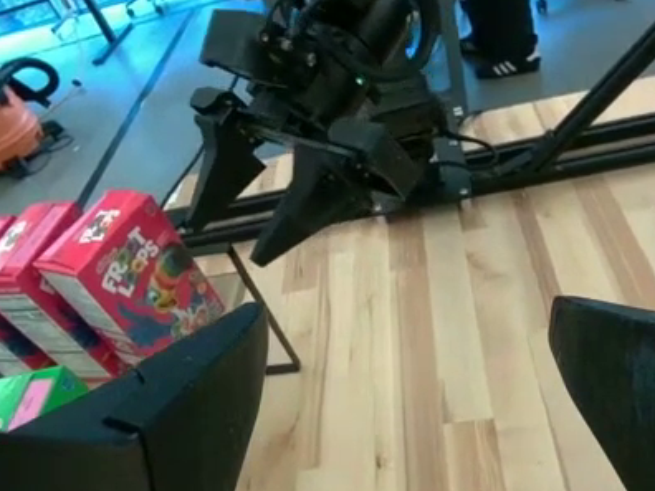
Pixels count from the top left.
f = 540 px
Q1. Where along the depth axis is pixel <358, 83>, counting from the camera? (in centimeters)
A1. approx. 34.7 centimeters

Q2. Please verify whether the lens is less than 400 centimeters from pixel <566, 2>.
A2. yes

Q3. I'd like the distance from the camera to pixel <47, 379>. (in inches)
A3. approx. 10.3 inches

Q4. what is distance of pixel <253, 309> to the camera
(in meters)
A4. approx. 0.102 meters

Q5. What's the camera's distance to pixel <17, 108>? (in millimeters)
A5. approx. 3205 millimeters

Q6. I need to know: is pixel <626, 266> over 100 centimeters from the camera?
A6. no

